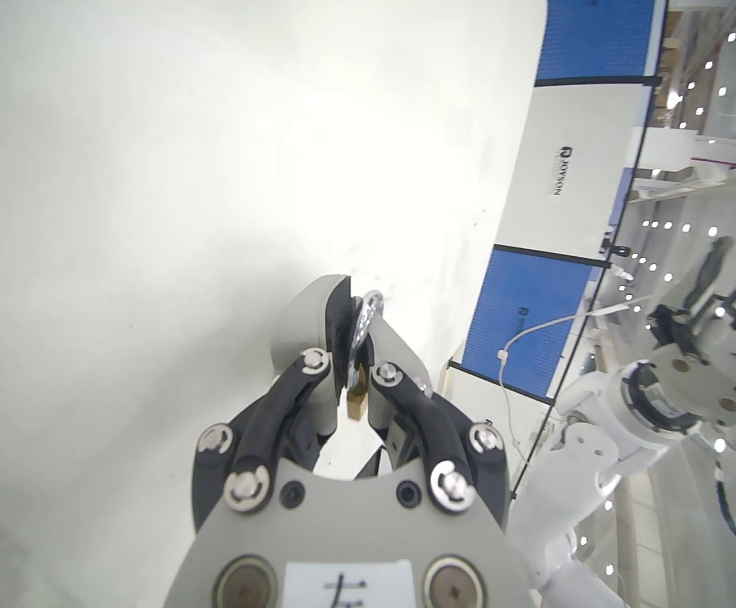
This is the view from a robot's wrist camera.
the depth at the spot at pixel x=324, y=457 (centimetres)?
22.2 centimeters
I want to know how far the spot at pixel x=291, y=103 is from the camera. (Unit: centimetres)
10.2 centimeters
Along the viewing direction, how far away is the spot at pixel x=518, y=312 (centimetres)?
288.9 centimeters
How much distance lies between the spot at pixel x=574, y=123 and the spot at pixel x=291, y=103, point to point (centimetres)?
319.8 centimeters
